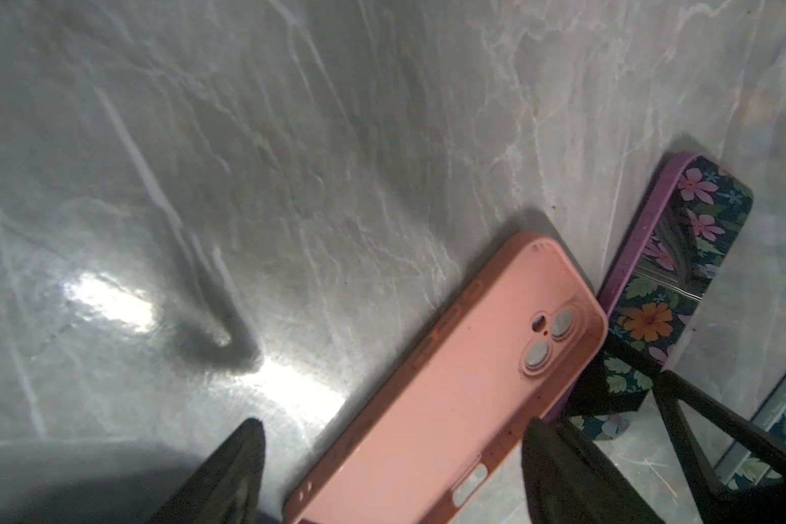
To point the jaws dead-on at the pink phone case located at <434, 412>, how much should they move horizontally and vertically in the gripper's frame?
Go 0.018 meters to the right and 0.037 meters down.
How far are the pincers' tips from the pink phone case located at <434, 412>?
0.056 meters in a straight line.
